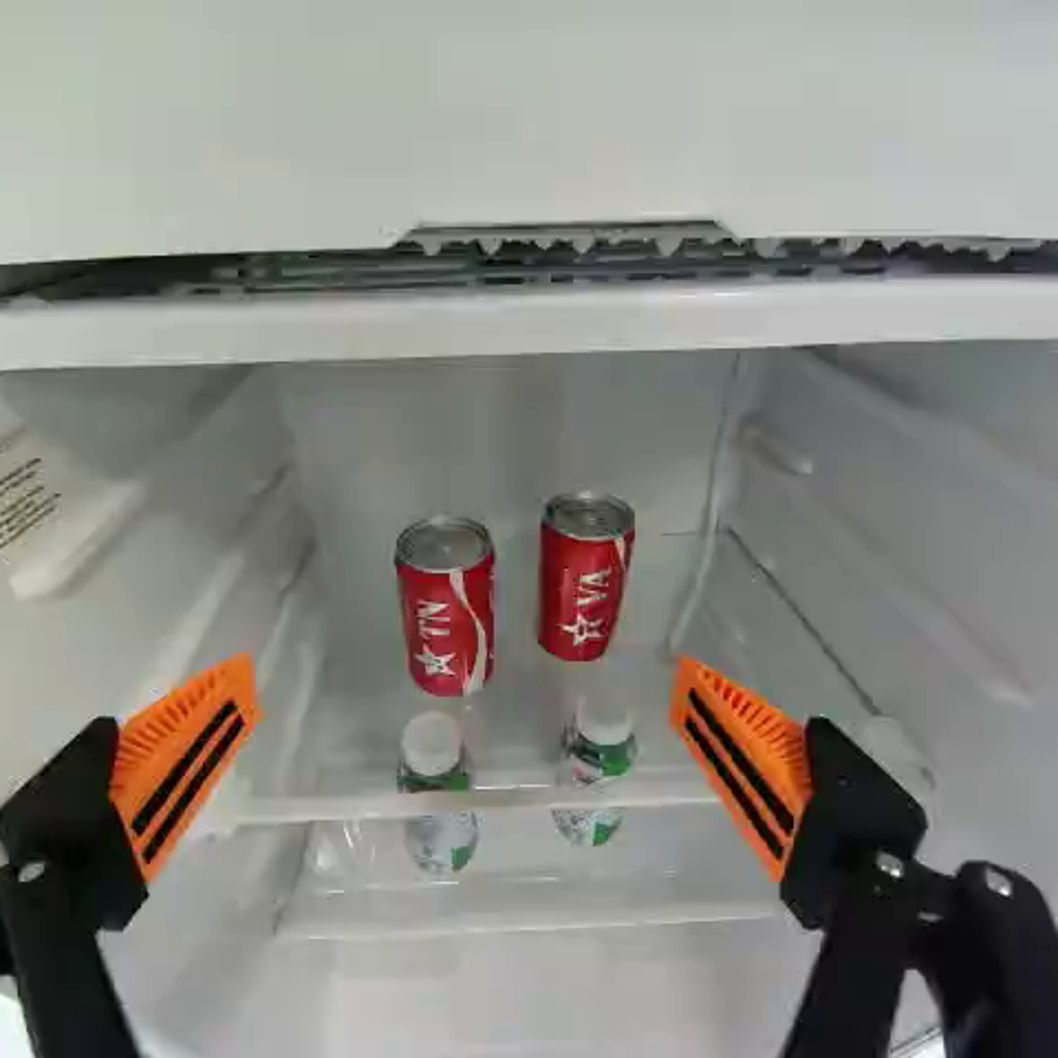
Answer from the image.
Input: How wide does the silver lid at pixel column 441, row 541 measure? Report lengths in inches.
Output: 2
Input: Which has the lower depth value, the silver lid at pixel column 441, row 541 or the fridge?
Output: fridge
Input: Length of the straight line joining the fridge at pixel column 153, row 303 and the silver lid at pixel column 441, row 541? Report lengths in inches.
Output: 7
